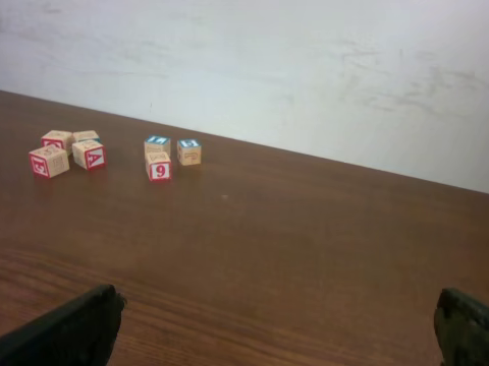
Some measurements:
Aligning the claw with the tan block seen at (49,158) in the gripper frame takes 29.6 cm left and 7.7 cm down.
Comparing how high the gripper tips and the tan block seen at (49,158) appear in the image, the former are lower.
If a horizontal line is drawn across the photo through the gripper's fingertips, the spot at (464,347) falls below it.
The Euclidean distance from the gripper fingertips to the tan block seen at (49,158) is 44.6 cm.
